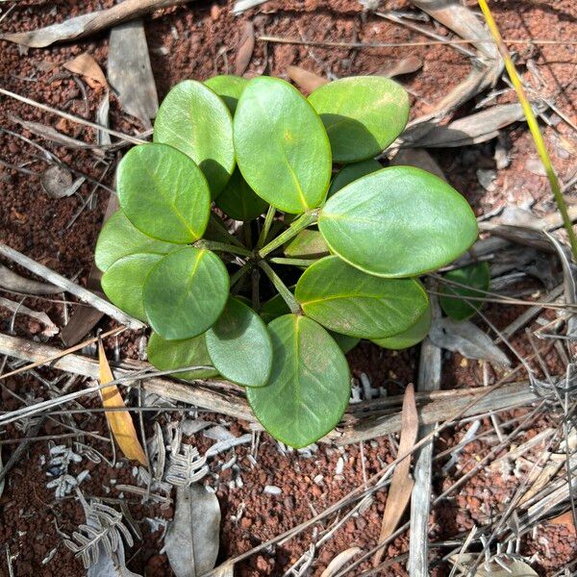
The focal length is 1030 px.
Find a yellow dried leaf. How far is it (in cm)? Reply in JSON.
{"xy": [118, 416], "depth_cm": 52.7}
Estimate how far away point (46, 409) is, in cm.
52.1
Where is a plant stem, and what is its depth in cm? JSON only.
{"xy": [290, 232], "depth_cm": 45.8}
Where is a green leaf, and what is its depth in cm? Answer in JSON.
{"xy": [397, 222], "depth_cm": 41.5}
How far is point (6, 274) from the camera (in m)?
0.536
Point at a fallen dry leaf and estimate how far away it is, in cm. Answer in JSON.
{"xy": [400, 472], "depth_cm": 53.1}
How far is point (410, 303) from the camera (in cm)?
44.7
